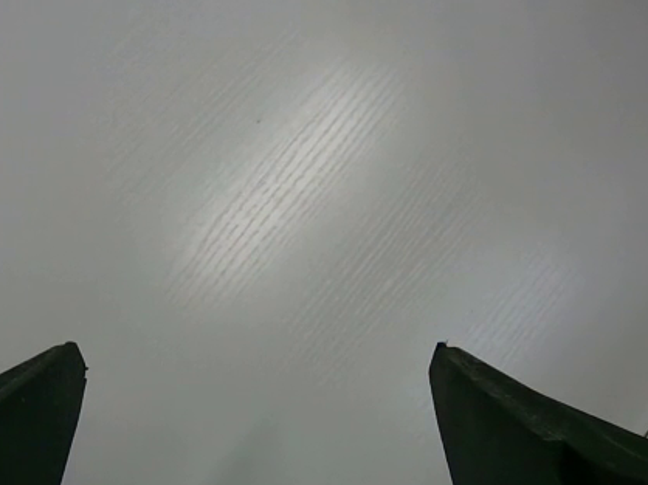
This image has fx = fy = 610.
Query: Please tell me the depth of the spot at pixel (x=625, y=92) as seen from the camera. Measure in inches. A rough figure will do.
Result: About 17 inches.
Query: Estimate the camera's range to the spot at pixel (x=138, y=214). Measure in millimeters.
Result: The camera is 343 millimeters from the spot at pixel (x=138, y=214).
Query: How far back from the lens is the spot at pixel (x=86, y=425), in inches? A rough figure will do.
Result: It's about 12 inches away.
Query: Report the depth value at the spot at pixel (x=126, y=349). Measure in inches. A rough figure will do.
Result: About 13 inches from the camera.
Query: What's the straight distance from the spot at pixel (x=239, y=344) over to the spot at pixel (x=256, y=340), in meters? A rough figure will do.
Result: Somewhere around 0.01 meters.
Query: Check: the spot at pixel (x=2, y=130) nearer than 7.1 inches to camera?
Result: no
